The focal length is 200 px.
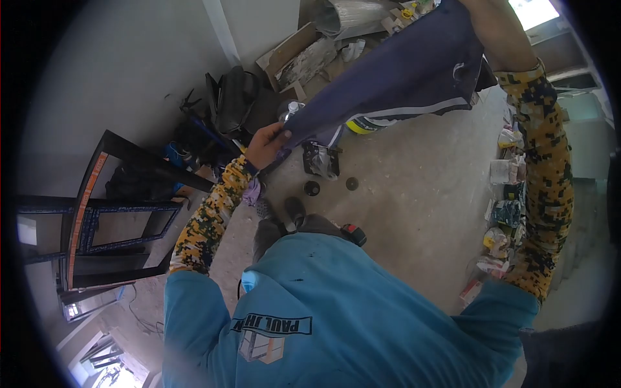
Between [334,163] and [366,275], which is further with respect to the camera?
[334,163]

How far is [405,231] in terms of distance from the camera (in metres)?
1.536

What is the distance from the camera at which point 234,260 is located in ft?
4.469

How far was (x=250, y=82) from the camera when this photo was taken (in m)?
0.825

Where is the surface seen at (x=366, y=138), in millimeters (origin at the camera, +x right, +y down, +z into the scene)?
(338, -442, 1398)

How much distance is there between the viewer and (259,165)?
1.206 ft

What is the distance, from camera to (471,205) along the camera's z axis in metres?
1.672

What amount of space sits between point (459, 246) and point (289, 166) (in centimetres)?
187.6

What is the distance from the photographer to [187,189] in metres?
1.157

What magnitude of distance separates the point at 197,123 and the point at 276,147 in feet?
3.210

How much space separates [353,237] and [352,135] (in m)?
0.951

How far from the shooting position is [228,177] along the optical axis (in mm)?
347

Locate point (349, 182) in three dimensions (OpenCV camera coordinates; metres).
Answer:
(0.207, -0.113, 1.441)

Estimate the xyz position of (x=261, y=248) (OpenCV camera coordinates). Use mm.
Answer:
(-199, 168, 626)

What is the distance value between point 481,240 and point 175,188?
9.791 ft

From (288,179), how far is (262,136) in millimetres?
1009

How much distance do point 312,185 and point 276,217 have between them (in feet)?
1.151

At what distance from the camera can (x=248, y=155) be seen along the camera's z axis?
365mm

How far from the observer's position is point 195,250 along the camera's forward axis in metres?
0.279

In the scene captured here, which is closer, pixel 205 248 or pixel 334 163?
pixel 205 248
